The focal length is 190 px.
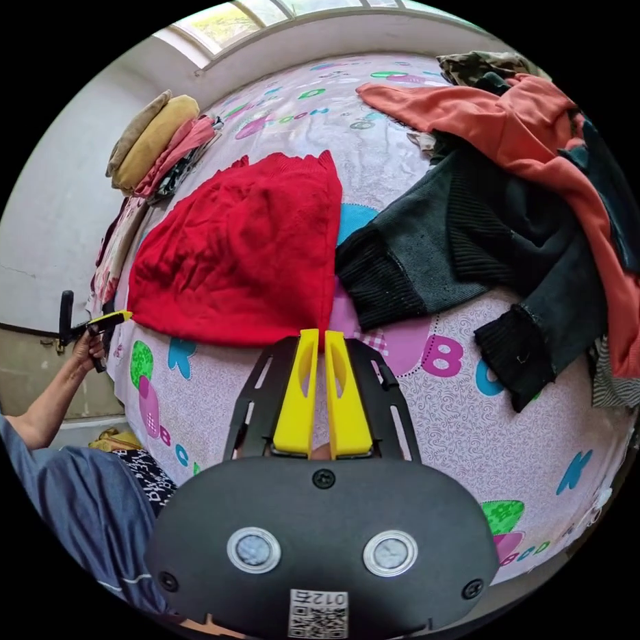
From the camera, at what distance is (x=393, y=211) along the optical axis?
0.233 meters

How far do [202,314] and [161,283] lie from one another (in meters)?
0.206

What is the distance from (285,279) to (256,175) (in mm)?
266

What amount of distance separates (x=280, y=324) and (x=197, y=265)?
0.227m

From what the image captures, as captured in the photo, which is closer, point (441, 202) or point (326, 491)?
point (326, 491)

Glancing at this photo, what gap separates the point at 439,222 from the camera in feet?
0.735

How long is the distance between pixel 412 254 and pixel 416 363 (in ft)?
0.459

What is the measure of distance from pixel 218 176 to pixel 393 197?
46.8 centimetres

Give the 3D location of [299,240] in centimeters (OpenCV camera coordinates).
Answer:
(-2.8, -10.9, 25.2)

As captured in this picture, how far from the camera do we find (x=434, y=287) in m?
0.215

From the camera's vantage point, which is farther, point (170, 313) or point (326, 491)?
point (170, 313)

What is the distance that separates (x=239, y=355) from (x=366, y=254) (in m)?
0.252

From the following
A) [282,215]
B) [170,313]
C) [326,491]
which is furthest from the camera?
[170,313]

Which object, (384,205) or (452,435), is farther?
(384,205)

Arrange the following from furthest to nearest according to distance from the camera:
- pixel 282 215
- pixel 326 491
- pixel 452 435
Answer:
pixel 282 215, pixel 452 435, pixel 326 491

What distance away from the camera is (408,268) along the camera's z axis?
22.7 centimetres

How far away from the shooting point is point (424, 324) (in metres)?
0.220

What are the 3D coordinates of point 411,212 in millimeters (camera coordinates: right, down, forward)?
(128, -152, 229)

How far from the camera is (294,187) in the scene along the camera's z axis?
258 mm

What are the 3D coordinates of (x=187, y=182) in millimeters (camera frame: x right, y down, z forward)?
(-533, -563, 552)

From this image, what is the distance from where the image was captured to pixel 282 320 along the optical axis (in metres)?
0.268

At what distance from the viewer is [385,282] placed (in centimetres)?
23.4

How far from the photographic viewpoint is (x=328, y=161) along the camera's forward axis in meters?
0.302
